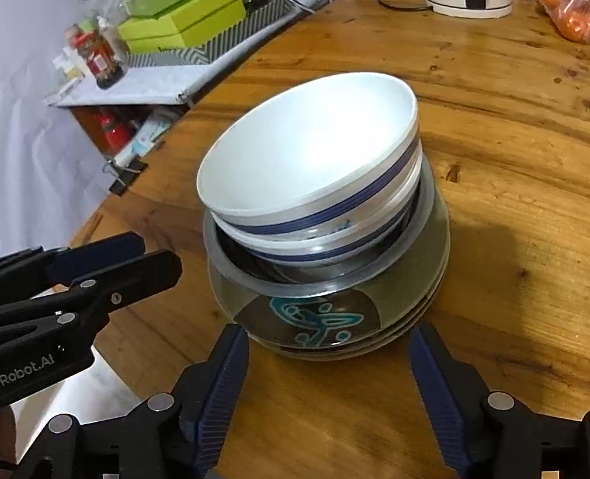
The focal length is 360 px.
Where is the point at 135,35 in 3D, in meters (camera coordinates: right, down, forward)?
(-0.336, -0.412, 0.597)

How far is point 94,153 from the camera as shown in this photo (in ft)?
3.445

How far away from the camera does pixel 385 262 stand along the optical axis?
0.501 ft

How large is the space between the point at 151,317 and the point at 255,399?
4.39 inches

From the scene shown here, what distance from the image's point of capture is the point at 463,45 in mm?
358

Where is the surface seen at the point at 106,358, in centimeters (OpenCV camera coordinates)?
(-15.2, 9.4, 24.8)

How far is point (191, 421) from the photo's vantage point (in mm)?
71

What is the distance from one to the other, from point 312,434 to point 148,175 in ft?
1.043

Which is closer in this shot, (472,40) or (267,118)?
(267,118)

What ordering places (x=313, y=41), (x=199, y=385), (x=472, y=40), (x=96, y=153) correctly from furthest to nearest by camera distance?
1. (x=96, y=153)
2. (x=313, y=41)
3. (x=472, y=40)
4. (x=199, y=385)

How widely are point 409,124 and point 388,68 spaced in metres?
0.278

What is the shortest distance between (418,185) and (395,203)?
0.037m

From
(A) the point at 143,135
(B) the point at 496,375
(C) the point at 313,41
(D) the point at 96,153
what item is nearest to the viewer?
(B) the point at 496,375

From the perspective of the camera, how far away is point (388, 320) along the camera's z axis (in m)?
0.167

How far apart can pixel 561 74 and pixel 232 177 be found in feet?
1.211

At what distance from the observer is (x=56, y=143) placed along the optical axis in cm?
92.5

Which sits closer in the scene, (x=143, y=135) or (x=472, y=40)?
(x=472, y=40)

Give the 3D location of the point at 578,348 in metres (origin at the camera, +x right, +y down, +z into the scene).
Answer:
(0.159, 0.063, 0.149)

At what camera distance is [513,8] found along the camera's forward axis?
0.407 metres

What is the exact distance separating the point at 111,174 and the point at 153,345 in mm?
1073

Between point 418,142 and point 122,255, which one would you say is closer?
point 418,142

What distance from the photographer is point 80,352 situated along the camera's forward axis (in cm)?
10.2

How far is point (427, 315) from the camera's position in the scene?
0.196 metres
